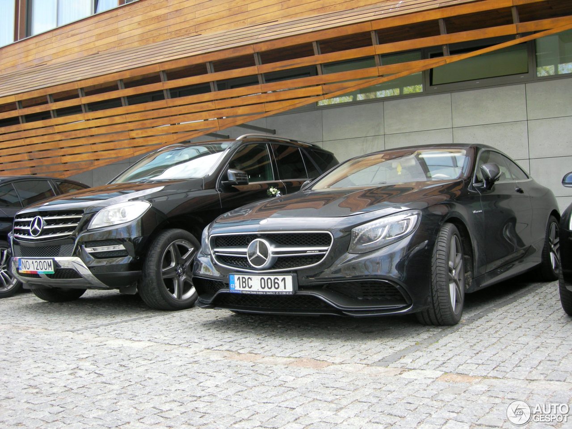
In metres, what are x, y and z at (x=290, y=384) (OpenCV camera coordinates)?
(0.02, 0.96, 3.34)

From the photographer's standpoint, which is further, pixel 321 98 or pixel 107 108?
pixel 107 108

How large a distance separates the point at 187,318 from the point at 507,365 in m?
2.99

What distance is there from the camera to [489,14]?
9.16 m

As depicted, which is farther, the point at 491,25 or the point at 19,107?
the point at 19,107

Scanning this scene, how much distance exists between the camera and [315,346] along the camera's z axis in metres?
4.21

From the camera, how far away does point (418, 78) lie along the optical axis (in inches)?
432

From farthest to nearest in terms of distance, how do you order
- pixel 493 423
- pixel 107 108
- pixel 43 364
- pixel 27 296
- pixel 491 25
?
pixel 107 108
pixel 491 25
pixel 27 296
pixel 43 364
pixel 493 423

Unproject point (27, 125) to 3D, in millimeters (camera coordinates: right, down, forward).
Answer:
(-6184, -2133, 14211)

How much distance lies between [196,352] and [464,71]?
826 cm

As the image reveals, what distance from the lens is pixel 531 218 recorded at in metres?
6.12

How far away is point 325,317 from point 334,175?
1593 millimetres

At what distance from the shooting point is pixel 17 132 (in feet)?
47.5

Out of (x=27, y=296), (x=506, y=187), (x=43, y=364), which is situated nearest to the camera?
(x=43, y=364)

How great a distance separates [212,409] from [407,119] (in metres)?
8.89

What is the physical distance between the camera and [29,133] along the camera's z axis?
14109 millimetres

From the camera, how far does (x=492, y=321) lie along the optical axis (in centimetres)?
474

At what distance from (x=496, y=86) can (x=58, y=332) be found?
8292 mm

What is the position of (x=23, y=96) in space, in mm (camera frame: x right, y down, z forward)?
(-6409, -2880, 14477)

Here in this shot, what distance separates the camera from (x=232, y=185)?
21.6 feet

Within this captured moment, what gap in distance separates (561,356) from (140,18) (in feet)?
42.7

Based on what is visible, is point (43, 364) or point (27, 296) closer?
point (43, 364)

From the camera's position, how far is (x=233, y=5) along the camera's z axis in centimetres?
1257
